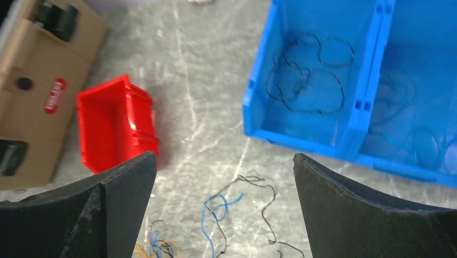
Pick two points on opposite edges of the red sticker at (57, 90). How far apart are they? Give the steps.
Actual span ≈ 7.7 cm
Edges: (48, 113), (62, 78)
Span in pixels = √((62 − 48)² + (113 − 78)²) = 38 px
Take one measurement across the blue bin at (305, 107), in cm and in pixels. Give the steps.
Actual span ≈ 15.0 cm
Edges: (253, 66), (368, 80)
Span in pixels = √((368 − 253)² + (80 − 66)²) = 116 px
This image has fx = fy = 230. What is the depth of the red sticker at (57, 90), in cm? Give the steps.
Distance = focal length × actual span ÷ span in pixels = 230 × 7.7 ÷ 38 = 46.6 cm
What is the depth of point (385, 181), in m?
0.36
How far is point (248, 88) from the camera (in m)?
0.33
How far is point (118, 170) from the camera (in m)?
0.10
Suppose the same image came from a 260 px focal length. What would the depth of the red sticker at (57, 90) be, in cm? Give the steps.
Distance = focal length × actual span ÷ span in pixels = 260 × 7.7 ÷ 38 = 52.7 cm
